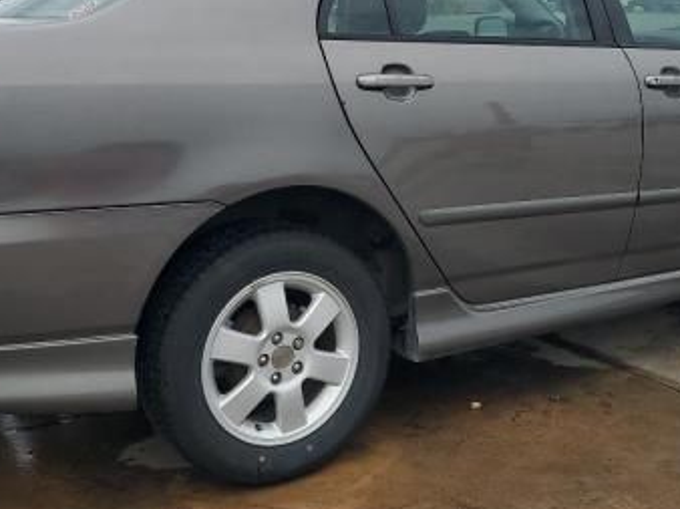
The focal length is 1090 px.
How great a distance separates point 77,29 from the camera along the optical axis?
2.63 m

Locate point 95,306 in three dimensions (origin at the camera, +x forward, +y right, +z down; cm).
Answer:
(266, -59, 13)

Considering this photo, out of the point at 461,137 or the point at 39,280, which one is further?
the point at 461,137

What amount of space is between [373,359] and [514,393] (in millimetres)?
803

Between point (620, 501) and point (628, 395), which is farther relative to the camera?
point (628, 395)

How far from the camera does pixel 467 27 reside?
10.4 feet

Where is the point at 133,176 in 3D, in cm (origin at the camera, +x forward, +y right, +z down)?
(262, -49, -19)

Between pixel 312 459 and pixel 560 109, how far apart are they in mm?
1267

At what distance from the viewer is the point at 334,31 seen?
2933 millimetres

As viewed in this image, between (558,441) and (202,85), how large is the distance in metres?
1.52

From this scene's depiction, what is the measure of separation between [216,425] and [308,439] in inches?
11.7

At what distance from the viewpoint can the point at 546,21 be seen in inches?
132

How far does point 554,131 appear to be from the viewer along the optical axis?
3242mm

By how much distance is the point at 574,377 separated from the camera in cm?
382

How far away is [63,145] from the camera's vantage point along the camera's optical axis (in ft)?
8.34

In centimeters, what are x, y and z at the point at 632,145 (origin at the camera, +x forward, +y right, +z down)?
(343, 94, -35)

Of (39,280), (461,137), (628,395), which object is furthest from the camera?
(628,395)

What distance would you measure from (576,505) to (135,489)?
1.20 metres

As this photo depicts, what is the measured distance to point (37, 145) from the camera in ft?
8.27

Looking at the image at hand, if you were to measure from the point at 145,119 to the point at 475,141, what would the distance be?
0.98 metres

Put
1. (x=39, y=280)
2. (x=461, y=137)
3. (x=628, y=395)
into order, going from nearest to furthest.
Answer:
(x=39, y=280), (x=461, y=137), (x=628, y=395)

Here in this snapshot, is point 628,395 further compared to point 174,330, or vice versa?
point 628,395

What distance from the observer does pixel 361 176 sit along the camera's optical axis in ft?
9.56
